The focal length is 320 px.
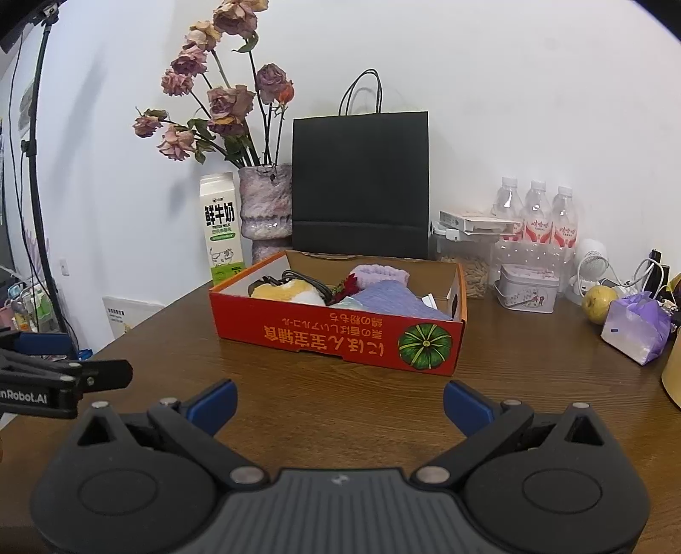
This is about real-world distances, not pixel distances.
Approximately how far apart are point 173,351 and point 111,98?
99.8 centimetres

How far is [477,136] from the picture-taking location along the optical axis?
51.5 cm

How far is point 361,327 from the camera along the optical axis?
1.136 ft

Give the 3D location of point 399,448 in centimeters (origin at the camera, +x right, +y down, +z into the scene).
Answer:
(4.9, 12.1, 25.1)

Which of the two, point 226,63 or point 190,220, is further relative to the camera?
point 190,220

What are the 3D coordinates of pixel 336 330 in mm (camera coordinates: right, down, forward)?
(-6, 27, 359)

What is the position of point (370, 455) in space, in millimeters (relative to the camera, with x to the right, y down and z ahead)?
(24, 125, 245)

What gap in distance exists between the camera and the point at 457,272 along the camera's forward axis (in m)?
0.480

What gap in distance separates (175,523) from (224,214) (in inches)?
24.00

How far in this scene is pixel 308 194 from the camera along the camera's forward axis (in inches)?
21.83

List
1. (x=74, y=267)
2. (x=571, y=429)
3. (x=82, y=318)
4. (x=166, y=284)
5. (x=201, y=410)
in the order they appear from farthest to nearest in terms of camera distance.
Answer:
(x=82, y=318) → (x=74, y=267) → (x=166, y=284) → (x=201, y=410) → (x=571, y=429)

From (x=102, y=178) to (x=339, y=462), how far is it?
118.8 centimetres

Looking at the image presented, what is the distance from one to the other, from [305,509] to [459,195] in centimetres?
64.0

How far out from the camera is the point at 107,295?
104.2 centimetres

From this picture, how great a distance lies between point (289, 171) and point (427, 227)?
11.09 inches

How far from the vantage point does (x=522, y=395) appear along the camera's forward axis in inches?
11.71

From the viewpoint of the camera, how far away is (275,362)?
1.241 feet

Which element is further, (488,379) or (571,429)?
(488,379)

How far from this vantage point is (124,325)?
105.6 cm

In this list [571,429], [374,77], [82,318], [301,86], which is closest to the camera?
[571,429]

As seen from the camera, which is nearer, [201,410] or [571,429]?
[571,429]

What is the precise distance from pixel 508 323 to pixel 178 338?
0.513 meters

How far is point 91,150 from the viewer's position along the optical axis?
79.0 centimetres
